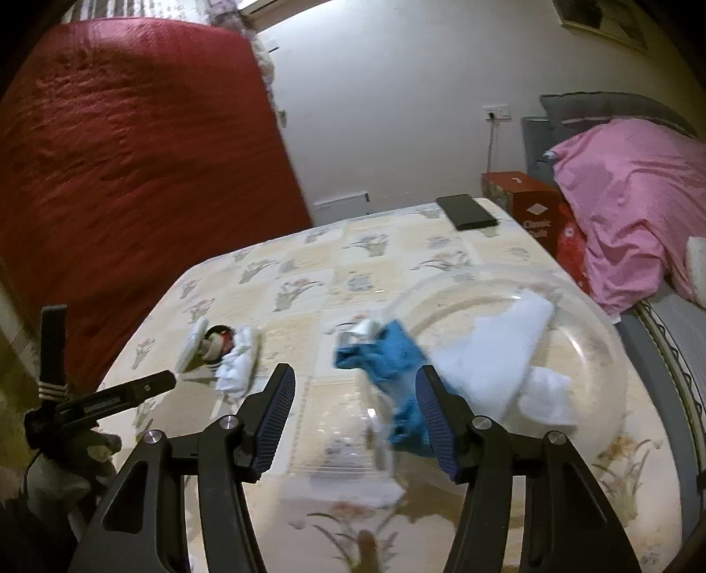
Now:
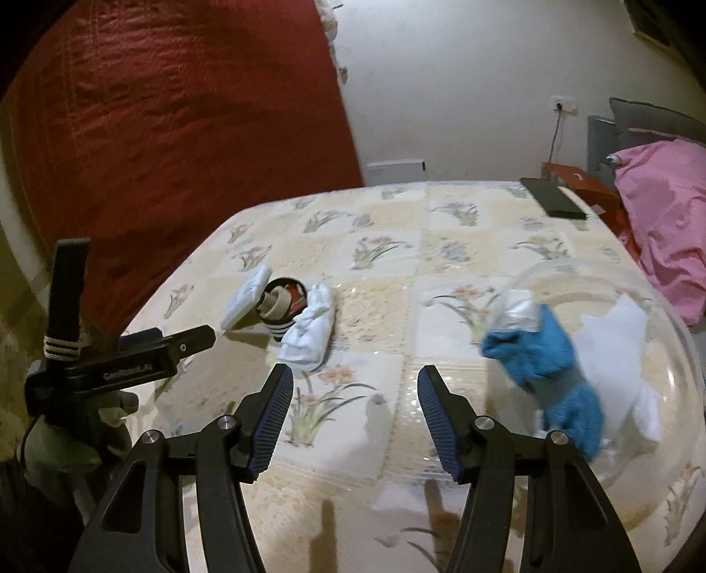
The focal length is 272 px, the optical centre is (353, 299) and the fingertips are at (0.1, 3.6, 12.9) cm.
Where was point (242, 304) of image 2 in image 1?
[186, 350]
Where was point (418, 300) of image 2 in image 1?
[321, 330]
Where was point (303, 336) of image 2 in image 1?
[230, 370]
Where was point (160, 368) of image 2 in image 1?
[126, 399]
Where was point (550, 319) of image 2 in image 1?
[395, 330]
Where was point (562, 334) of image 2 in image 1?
[408, 341]
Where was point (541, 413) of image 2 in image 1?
[395, 410]
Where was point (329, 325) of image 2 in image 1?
[251, 360]
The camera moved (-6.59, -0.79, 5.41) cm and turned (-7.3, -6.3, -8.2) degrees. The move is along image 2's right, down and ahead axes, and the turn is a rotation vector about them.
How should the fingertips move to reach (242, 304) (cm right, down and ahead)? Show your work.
Same point in image 1: (186, 350)
Lens distortion: too large to triangulate
Depth by eye ≈ 25.7 cm
Right of the camera ≈ -11.2 cm
Down from the camera ≈ 0.5 cm
Offset = (right, down, depth) - fingertips = (-11.2, 0.5, 25.7) - (0.1, 3.6, 12.9) = (-11.3, -3.1, 12.8) cm
If I closed now, would that point be between the fingertips? no
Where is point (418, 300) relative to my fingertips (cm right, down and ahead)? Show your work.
Same point in image 1: (321, 330)
Lens distortion: small
With the camera's turn undone = (321, 330) rotated by (7.3, 6.3, 8.2) degrees = (350, 293)
Shift in x = 350 - 418 = -68 px
Pixels from centre = 350 - 353 = -3 px
Depth = (focal length · move right - pixels from centre · move ahead) / shift = (272 · (-6.59) - (-3) · 5.41) / (-68) = (-1792.48 - (-16.23)) / (-68) = -1776.25 / (-68) = 26.1 cm
Right of the camera = (x - centre x) · depth / focal length = (418 - 353) · 26.1 / 272 = 6.2 cm
Down from the camera = (y - centre y) · depth / focal length = (300 - 299) · 26.1 / 272 = 0.1 cm
Offset = (right, down, depth) - fingertips = (6.2, 0.1, 26.1) - (0.1, 3.6, 12.9) = (6.1, -3.5, 13.2) cm
If I closed now, would that point be between the fingertips? no
